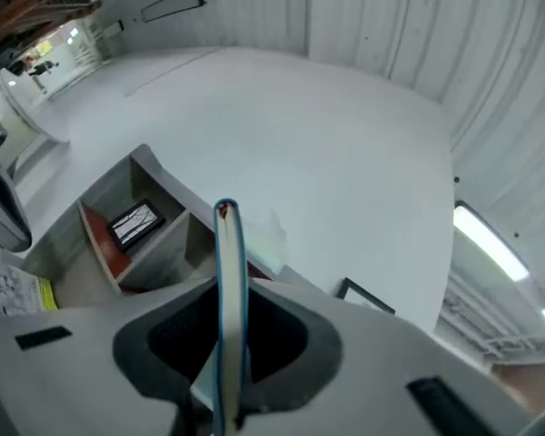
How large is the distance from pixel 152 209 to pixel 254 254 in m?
0.365

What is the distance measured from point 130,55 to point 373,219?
4230 millimetres

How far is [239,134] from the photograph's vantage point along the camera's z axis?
0.632 m

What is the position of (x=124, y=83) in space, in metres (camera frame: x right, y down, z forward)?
(-1.327, -1.238, 0.991)

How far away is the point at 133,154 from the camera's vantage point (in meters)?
0.398

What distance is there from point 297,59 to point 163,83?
1.070 metres

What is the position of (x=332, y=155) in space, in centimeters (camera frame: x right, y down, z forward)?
(21.5, -21.4, 59.9)

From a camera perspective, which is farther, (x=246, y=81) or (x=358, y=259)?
(x=246, y=81)

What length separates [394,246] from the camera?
46.4cm

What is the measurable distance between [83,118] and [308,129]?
161.9 cm

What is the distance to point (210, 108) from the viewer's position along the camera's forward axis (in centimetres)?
72.1

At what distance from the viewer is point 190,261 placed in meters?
0.411

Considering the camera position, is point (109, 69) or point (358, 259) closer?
point (358, 259)

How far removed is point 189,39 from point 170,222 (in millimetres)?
2661

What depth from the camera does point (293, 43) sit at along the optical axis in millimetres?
1182

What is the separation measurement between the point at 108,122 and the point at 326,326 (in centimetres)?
133.7

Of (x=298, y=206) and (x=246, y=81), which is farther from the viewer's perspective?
(x=246, y=81)

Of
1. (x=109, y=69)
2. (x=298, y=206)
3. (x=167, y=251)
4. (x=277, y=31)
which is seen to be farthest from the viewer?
(x=109, y=69)

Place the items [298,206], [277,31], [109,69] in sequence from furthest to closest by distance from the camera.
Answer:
[109,69]
[277,31]
[298,206]

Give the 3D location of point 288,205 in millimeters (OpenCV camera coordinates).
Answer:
(46, -34, 501)

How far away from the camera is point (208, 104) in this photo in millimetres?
738

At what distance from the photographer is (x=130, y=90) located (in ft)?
2.932

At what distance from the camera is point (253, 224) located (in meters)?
0.353
